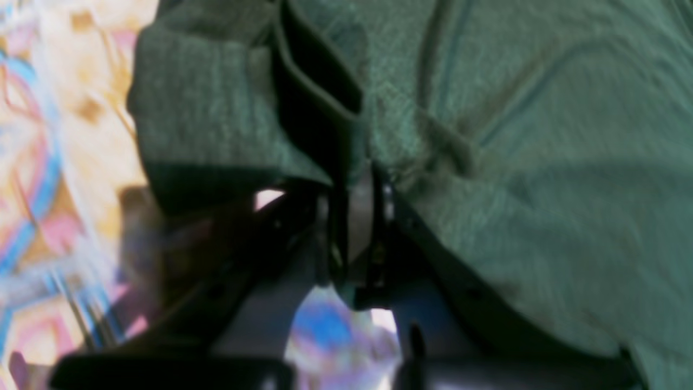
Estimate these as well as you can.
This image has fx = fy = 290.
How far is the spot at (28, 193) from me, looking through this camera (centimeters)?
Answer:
9.0 cm.
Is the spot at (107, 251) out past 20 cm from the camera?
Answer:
No.
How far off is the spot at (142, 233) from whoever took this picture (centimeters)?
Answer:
9.8 cm.
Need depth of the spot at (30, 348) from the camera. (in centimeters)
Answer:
8.6 cm.
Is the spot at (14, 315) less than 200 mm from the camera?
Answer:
Yes.
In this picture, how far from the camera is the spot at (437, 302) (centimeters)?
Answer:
6.5 cm.
